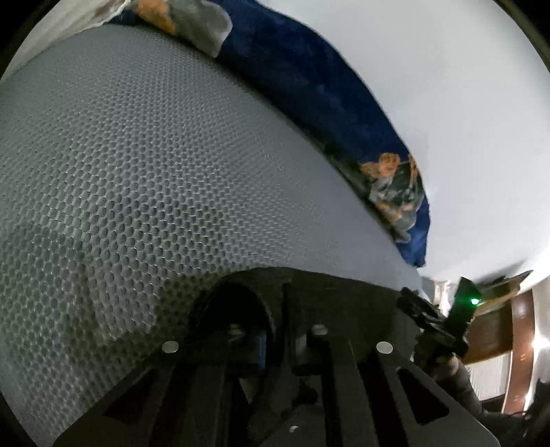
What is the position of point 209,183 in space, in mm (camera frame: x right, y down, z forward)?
(-48, -36, 145)

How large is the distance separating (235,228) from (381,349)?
121 mm

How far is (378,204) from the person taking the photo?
355 millimetres

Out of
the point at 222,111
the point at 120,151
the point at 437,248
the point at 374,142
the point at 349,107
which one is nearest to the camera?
the point at 120,151

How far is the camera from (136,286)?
3.65 inches

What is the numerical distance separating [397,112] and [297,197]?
26.2cm

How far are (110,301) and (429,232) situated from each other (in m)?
0.792

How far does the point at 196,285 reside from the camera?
11.9 centimetres

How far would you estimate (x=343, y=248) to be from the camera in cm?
26.4

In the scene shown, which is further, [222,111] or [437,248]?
[437,248]

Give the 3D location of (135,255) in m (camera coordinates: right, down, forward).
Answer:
(-0.076, 0.012, 0.097)

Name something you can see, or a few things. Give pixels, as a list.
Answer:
- pale wall (447,102)
- small green light (475,302)

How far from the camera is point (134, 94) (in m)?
0.109

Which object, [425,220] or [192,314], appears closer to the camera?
[192,314]

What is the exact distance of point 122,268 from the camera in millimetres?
90

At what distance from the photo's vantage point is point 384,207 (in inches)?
14.06

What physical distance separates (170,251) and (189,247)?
0.51 inches

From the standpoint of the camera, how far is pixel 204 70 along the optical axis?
165 mm
